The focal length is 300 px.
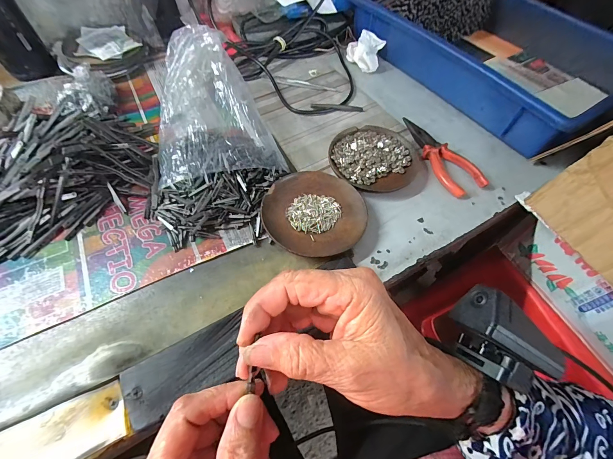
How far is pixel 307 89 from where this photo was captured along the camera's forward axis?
0.48 metres

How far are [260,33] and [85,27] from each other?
0.29 meters

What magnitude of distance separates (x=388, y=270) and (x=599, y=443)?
0.615ft

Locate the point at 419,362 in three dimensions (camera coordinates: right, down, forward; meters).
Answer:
(0.059, 0.069, 0.154)

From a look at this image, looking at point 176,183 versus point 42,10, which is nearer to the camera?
point 176,183

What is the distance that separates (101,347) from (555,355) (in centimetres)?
34.0

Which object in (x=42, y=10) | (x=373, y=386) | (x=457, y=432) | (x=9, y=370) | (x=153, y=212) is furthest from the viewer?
(x=42, y=10)

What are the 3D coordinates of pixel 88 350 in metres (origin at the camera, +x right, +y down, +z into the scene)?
(-0.188, 0.105, 0.257)

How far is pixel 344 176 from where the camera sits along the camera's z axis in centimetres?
36.8

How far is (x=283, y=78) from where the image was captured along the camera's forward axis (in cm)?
49.0

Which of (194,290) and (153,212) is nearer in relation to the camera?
(194,290)

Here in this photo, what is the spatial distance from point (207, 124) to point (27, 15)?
1.319 feet

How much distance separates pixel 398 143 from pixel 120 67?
1.471 ft

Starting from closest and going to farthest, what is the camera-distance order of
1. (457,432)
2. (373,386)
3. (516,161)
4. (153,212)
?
1. (373,386)
2. (457,432)
3. (153,212)
4. (516,161)

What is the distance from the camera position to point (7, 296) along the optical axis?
0.28 meters

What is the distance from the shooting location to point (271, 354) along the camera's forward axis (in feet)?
0.50

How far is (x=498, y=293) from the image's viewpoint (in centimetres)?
17.4

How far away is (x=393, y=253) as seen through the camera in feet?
1.07

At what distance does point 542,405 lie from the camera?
0.19 meters

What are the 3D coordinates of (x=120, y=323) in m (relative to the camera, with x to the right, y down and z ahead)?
(-0.171, 0.086, 0.273)

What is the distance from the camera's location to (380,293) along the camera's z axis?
0.16 metres

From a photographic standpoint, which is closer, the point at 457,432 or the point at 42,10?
the point at 457,432

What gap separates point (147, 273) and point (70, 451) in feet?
0.47
